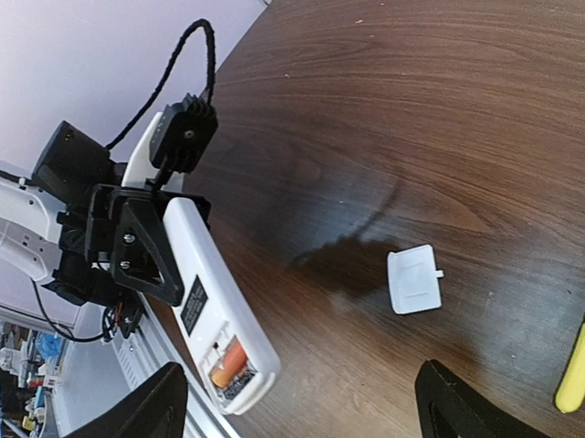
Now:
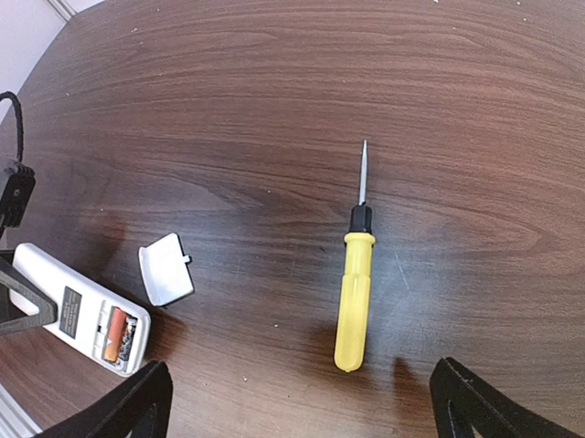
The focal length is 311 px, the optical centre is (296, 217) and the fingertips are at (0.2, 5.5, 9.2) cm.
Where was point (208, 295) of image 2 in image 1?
[456, 314]
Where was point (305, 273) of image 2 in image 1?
[551, 312]
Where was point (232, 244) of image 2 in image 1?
[487, 268]
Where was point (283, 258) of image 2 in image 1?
[535, 293]
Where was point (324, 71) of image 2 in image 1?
[577, 106]
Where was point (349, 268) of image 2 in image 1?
out of view
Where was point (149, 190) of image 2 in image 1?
[402, 194]
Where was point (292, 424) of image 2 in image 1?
out of view
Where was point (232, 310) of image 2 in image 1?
[477, 334]
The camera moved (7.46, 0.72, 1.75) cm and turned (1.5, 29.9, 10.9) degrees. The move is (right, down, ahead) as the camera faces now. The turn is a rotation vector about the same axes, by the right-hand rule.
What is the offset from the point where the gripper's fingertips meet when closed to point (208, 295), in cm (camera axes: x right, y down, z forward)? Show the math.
In image 1: (456, 314)
Lens distortion: too large to triangulate
Depth ~ 20.6 cm
Right of the camera ~ -6.1 cm
Down from the camera ~ 5.5 cm
From the fingertips = (right, down, depth) - fingertips = (-6.1, 5.5, 20.6) - (0.2, 5.5, 9.2) = (-6.3, 0.0, 11.4) cm
Would closing now pinch that exact spot? no
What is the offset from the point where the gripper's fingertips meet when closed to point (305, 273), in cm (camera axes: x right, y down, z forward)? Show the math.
In image 1: (551, 312)
Lens distortion: too large to triangulate
Depth ~ 19.7 cm
Right of the camera = (x - centre x) * depth / focal length = (305 - 296) * 19.7 / 311 = 0.6 cm
Down from the camera = (y - centre y) * depth / focal length = (273 - 217) * 19.7 / 311 = 3.5 cm
From the fingertips = (right, down, depth) - fingertips = (0.6, 3.5, 19.7) - (0.2, 5.5, 9.2) = (0.4, -2.0, 10.5) cm
Would closing now pinch that exact spot? no
